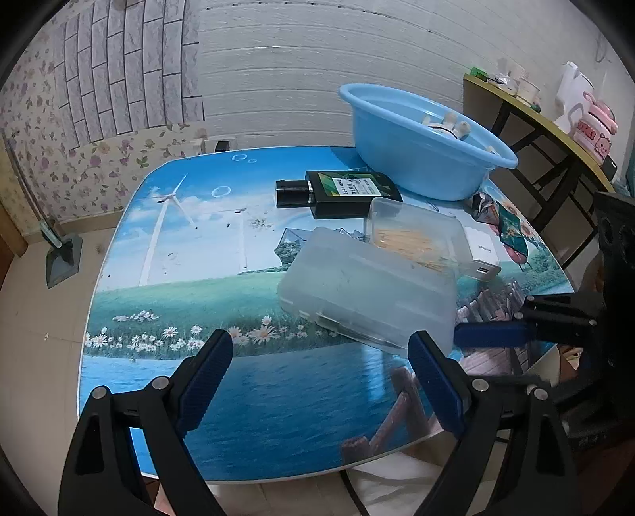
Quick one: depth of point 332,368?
It's about 141 millimeters away.

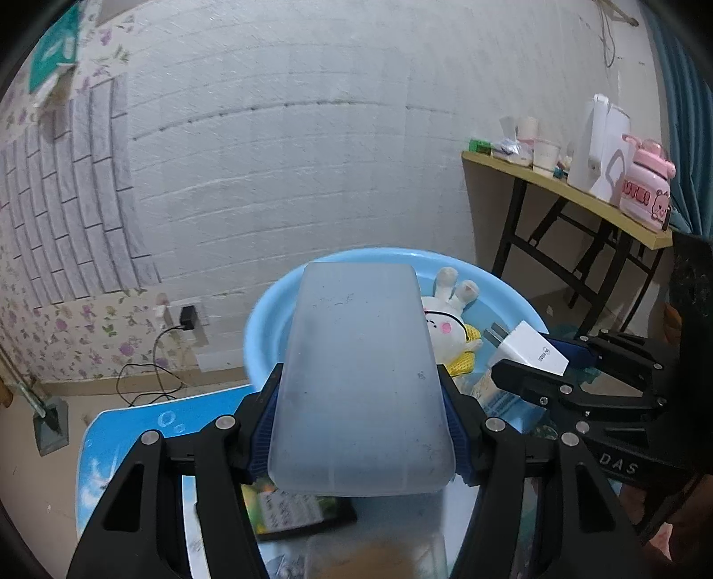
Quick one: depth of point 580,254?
It's about 1164 millimeters away.

